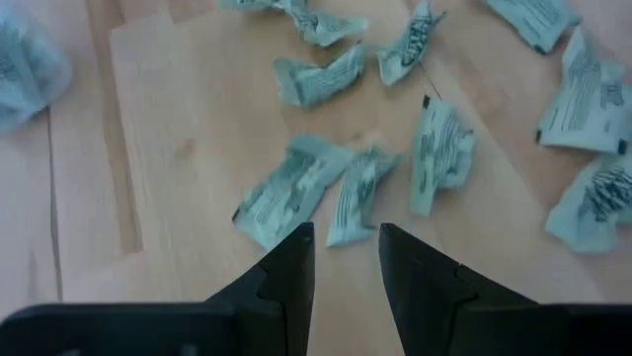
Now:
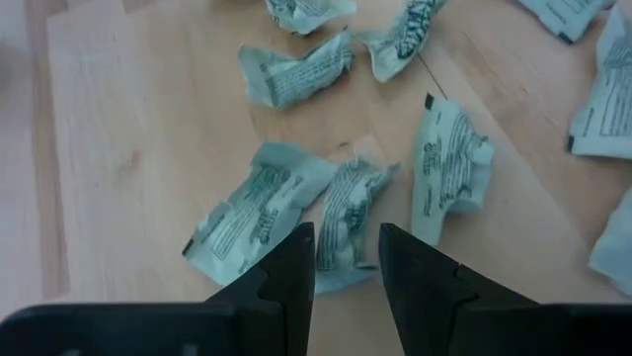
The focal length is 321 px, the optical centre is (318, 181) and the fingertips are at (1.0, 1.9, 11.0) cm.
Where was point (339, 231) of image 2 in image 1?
[351, 200]
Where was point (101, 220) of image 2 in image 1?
[164, 194]
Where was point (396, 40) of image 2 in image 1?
[400, 50]
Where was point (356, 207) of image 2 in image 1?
[367, 182]
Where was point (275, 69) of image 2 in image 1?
[301, 76]
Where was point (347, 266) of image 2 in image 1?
[355, 225]
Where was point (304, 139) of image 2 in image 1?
[326, 132]
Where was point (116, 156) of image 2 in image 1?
[172, 144]
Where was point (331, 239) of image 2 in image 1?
[347, 208]
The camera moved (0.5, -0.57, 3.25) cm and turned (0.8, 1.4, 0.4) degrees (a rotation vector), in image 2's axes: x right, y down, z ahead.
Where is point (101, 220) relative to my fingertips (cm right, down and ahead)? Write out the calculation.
In image 1: (164, 194)
Lens distortion: small
With the camera's turn undone = (164, 194) rotated by (-0.8, -1.4, -0.4) degrees = (154, 200)
Shift in x = 154 - 101 = 53 px
Pixels from centre = 154 - 318 = -164 px
Depth = (focal length * move right - pixels from centre * move ahead) / shift = (321 * 0.5 - (-164) * 3.25) / 53 = (160.5 - (-533)) / 53 = 693.5 / 53 = 13.1 cm
Right of the camera = (x - centre x) * depth / focal length = (101 - 318) * 13.1 / 321 = -8.9 cm
Down from the camera = (y - centre y) * depth / focal length = (220 - 181) * 13.1 / 321 = 1.6 cm
From the fingertips = (right, down, depth) - fingertips = (-8.9, 1.6, 13.1) - (1.0, 1.9, 11.0) = (-9.9, -0.3, 2.1) cm
Between the fingers? no
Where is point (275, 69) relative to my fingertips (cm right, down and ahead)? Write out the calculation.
In image 1: (301, 76)
Lens distortion: small
With the camera's turn undone = (301, 76) rotated by (-0.8, -1.4, -0.4) degrees = (293, 81)
Shift in x = 293 - 275 = 18 px
Pixels from centre = 293 - 318 = -25 px
Depth = (focal length * move right - pixels from centre * move ahead) / shift = (321 * 0.5 - (-25) * 3.25) / 18 = (160.5 - (-81.25)) / 18 = 241.75 / 18 = 13.4 cm
Right of the camera = (x - centre x) * depth / focal length = (275 - 318) * 13.4 / 321 = -1.8 cm
Down from the camera = (y - centre y) * depth / focal length = (69 - 181) * 13.4 / 321 = -4.7 cm
From the fingertips = (right, down, depth) - fingertips = (-1.8, -4.7, 13.4) - (1.0, 1.9, 11.0) = (-2.8, -6.6, 2.4) cm
Between the fingers? no
